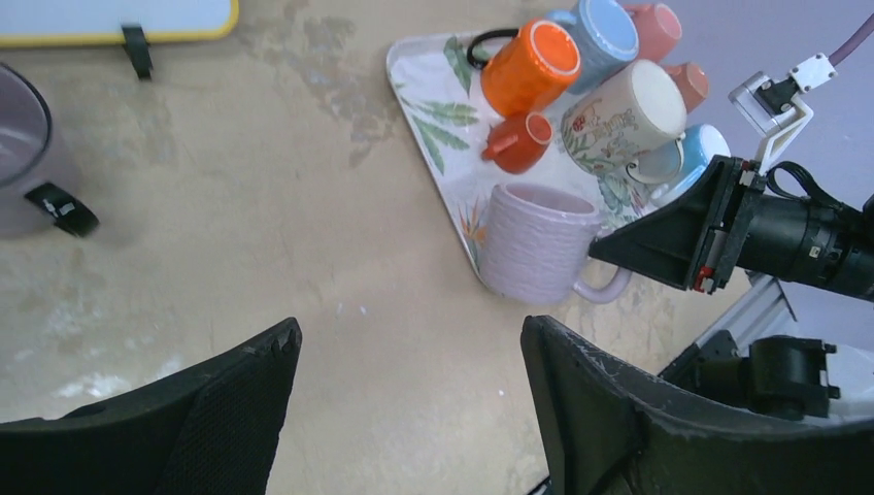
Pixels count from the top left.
If this photo were mirrored horizontally, on which side of the gripper would the white floral mug at 627,119 appear, right or left?

Left.

If the gripper moved sideways into the white floral mug at 627,119, which side of the gripper, left or right, would trail behind the contact, as the camera sees it?

Left.

Measuring the orange mug at 517,143's sideways offset from the gripper along the camera's left-to-right axis, is it positive or negative?

Positive.

